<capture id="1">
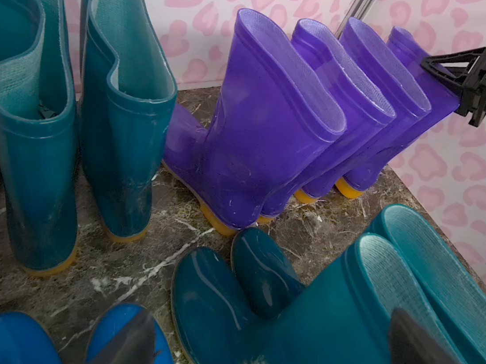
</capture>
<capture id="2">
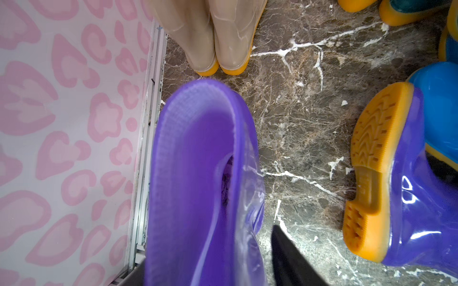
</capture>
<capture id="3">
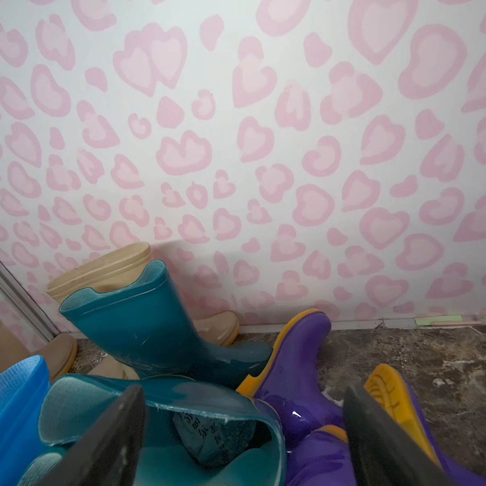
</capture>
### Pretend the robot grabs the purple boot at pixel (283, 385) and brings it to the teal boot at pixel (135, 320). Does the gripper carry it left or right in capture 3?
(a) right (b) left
(b) left

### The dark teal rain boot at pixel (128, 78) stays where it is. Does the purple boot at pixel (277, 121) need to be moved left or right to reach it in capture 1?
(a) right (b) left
(b) left

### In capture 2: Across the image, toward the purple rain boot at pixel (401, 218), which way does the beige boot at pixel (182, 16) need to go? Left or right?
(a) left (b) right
(b) right

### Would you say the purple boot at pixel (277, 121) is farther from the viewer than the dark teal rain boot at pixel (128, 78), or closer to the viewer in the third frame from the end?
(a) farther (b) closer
(a) farther

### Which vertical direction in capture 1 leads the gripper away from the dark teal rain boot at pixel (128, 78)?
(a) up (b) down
(b) down

